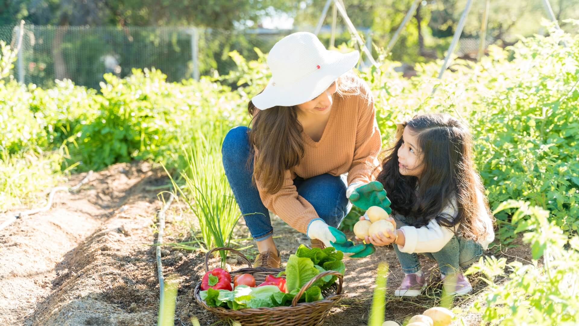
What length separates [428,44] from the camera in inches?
736

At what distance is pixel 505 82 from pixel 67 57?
9.30 metres

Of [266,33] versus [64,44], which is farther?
[266,33]

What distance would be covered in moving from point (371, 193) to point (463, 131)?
1.48 ft

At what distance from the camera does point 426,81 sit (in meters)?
2.82

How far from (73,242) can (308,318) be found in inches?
71.5

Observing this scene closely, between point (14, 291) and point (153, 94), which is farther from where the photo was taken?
point (153, 94)

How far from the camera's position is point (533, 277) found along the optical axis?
121 cm

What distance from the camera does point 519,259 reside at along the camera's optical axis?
2.32m

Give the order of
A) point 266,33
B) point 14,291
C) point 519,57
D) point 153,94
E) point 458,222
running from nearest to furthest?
point 458,222
point 14,291
point 519,57
point 153,94
point 266,33

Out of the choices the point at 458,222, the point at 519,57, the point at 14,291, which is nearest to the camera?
the point at 458,222

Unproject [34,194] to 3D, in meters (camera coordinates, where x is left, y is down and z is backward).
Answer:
(1.83, 0.23, -3.50)

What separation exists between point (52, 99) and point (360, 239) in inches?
166

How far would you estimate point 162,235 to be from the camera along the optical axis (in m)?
2.76

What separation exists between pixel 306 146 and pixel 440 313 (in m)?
0.89

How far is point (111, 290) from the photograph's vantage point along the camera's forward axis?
6.77ft

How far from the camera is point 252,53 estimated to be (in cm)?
1220

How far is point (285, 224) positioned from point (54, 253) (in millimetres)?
1375

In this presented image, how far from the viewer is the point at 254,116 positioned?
2.07 meters

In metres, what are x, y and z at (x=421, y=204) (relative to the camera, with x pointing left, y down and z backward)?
(-0.51, 0.16, -1.90)

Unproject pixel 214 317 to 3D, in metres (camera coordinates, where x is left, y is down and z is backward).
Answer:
(0.30, 0.61, -1.94)

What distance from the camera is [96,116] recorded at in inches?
179

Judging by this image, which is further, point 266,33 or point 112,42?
point 266,33
